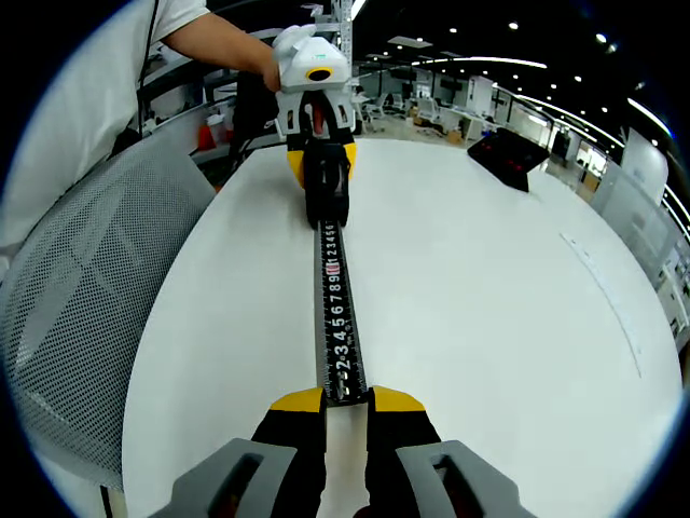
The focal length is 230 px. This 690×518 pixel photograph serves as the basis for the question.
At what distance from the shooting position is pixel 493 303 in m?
0.164

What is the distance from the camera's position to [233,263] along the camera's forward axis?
0.651 feet

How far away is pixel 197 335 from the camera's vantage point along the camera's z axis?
0.145 meters

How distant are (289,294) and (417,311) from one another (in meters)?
0.099

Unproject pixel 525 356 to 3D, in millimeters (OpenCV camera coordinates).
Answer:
(138, 65, 129)

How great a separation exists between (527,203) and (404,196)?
259mm

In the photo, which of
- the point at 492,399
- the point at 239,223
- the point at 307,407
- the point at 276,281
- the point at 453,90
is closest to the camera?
the point at 307,407

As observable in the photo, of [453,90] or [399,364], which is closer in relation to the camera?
[399,364]

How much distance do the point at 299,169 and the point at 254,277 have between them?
5.90 inches

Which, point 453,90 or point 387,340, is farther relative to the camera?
point 453,90

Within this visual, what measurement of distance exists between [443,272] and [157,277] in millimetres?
320

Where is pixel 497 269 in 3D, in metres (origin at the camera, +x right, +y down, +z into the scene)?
(0.147, -0.004, 0.191)

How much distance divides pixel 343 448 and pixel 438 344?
9.1 cm

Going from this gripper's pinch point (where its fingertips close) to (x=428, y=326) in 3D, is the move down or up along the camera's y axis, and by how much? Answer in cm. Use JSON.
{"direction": "up", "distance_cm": 2.4}

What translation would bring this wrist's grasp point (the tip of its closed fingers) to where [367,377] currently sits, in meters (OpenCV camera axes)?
(0.008, 0.002, 0.005)

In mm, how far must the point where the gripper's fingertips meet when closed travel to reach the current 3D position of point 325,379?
18

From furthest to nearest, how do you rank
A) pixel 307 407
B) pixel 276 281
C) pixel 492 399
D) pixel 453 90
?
1. pixel 453 90
2. pixel 276 281
3. pixel 492 399
4. pixel 307 407

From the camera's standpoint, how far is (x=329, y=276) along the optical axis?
178 millimetres

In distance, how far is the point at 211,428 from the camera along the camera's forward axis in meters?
0.099

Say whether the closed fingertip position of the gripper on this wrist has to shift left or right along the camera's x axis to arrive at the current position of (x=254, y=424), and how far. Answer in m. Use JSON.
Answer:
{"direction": "left", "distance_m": 0.060}

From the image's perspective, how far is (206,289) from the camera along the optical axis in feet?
0.577

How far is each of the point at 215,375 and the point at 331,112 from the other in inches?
11.35

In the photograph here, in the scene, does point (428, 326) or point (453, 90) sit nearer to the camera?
point (428, 326)

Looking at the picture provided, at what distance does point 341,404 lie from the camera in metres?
0.110

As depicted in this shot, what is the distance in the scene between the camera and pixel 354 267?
19.7cm

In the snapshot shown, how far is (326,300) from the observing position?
6.32 inches

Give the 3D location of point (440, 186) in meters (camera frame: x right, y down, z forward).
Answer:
(0.148, -0.140, 0.327)
